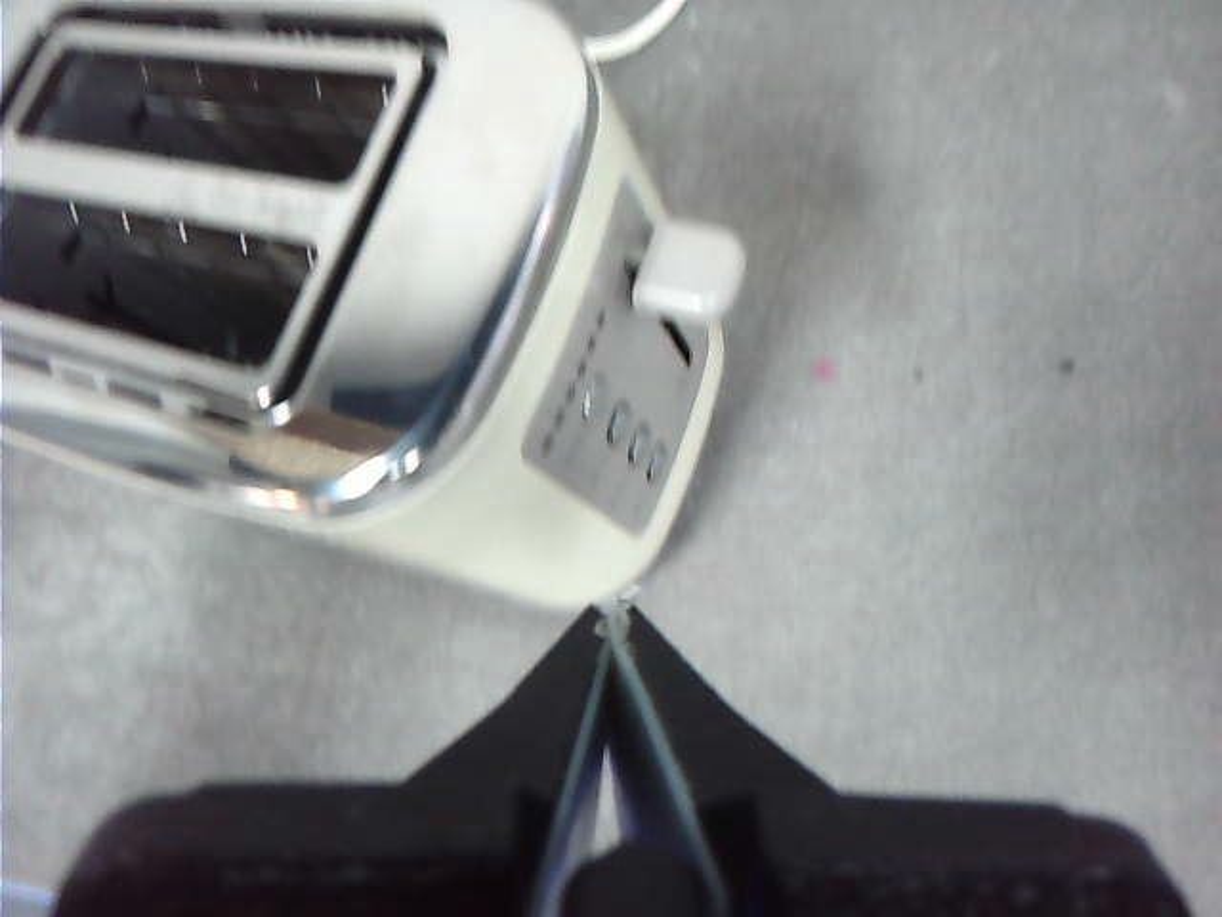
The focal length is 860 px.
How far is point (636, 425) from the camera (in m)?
0.28
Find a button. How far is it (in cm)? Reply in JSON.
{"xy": [688, 272], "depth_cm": 23.8}
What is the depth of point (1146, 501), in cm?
31.2
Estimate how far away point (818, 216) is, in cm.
38.3
